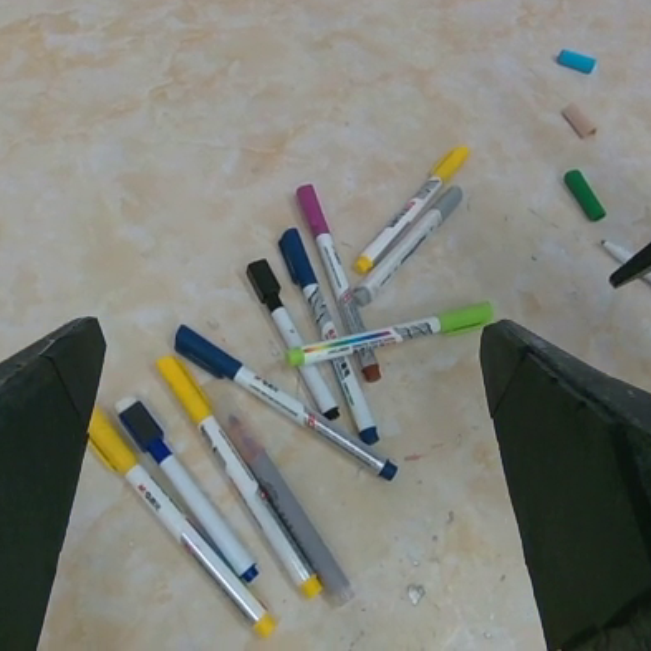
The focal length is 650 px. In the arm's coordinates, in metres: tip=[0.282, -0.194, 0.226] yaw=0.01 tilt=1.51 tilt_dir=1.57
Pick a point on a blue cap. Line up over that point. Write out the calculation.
Blue cap: at (191, 345)
Where the gripper would land: (234, 541)
Error right in the picture ≈ -0.029 m
Error up in the picture ≈ 0.099 m
Picture right, in the arm's axes = (cos(yaw), sin(yaw)) = (cos(0.01), sin(0.01)) = (1.000, 0.010)
Picture up, in the arm's axes = (-sin(yaw), cos(yaw)) = (-0.010, 1.000)
Move = error right × picture right + error up × picture up = -0.029 × (1.000, 0.010) + 0.099 × (-0.010, 1.000) = (-0.030, 0.099) m
Goal = tip + move = (0.282, -0.194) + (-0.030, 0.099) = (0.252, -0.095) m
Length of the move = √((-0.030)² + 0.099²) = 0.103 m
Lined up before moving (within 0.02 m)? 0.103 ≥ 0.02, so no
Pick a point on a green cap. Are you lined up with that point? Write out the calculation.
Green cap: at (449, 320)
Where the gripper would land: (234, 541)
Error right in the picture ≈ 0.122 m
Error up in the picture ≈ 0.128 m
Picture right, in the arm's axes = (cos(yaw), sin(yaw)) = (cos(0.01), sin(0.01)) = (1.000, 0.010)
Picture up, in the arm's axes = (-sin(yaw), cos(yaw)) = (-0.010, 1.000)
Move = error right × picture right + error up × picture up = 0.122 × (1.000, 0.010) + 0.128 × (-0.010, 1.000) = (0.121, 0.129) m
Goal = tip + move = (0.282, -0.194) + (0.121, 0.129) = (0.403, -0.065) m
Length of the move = √(0.121² + 0.129²) = 0.177 m
Lined up (within 0.02 m)? 0.177 ≥ 0.02, so no
